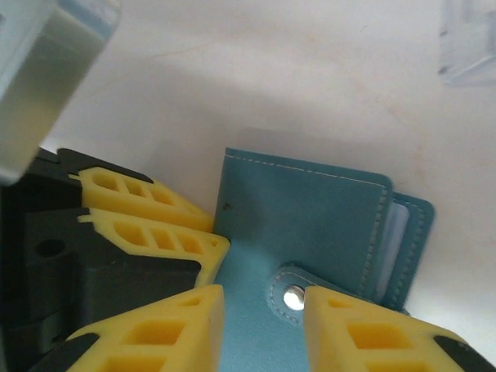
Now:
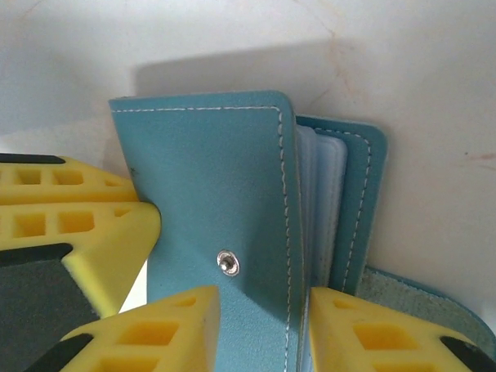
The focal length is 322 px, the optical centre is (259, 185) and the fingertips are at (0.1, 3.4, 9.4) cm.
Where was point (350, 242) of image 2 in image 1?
[398, 281]
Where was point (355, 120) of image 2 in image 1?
[418, 196]
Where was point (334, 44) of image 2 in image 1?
[418, 153]
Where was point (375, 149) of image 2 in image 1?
[427, 217]
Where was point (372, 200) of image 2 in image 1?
[418, 252]
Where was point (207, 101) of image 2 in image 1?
[325, 169]
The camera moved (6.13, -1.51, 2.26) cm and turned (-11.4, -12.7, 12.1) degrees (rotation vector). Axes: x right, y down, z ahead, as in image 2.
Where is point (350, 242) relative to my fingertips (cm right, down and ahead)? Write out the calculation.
Same point in image 1: (398, 281)
Lens distortion: small
Without the rotation = (398, 281) rotated by (11.4, 12.7, -12.1) degrees = (500, 181)
Parallax in x = 500 − 350 = 150 px
Pixels from centre = 500 − 259 = 241 px
Depth = (focal length × move right − pixels from centre × move ahead) / parallax = (322 × 6.13 − 241 × 2.26) / 150 = (1973.86 − 544.66) / 150 = 1429.2 / 150 = 9.5 cm
Right of the camera = (x − centre x) × depth / focal length = (350 − 259) × 9.5 / 322 = 2.7 cm
Down from the camera = (y − centre y) × depth / focal length = (242 − 185) × 9.5 / 322 = 1.7 cm
Offset = (right, down, depth) − fingertips = (2.7, 1.7, 9.5) − (0.1, 3.4, 9.4) = (2.6, -1.7, 0.1) cm
Would closing now pinch that exact spot? maybe
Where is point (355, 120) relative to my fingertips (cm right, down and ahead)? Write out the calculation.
Same point in image 1: (418, 196)
Lens distortion: small
Without the rotation = (418, 196) rotated by (11.4, 12.7, -12.1) degrees = (516, 80)
Parallax in x = 516 − 355 = 161 px
Pixels from centre = 516 − 259 = 257 px
Depth = (focal length × move right − pixels from centre × move ahead) / parallax = (322 × 6.13 − 257 × 2.26) / 161 = (1973.86 − 580.82) / 161 = 1393.04 / 161 = 8.7 cm
Right of the camera = (x − centre x) × depth / focal length = (355 − 259) × 8.7 / 322 = 2.6 cm
Down from the camera = (y − centre y) × depth / focal length = (120 − 185) × 8.7 / 322 = -1.8 cm
Offset = (right, down, depth) − fingertips = (2.6, -1.8, 8.7) − (0.1, 3.4, 9.4) = (2.5, -5.2, -0.7) cm
Would closing now pinch that exact spot? no
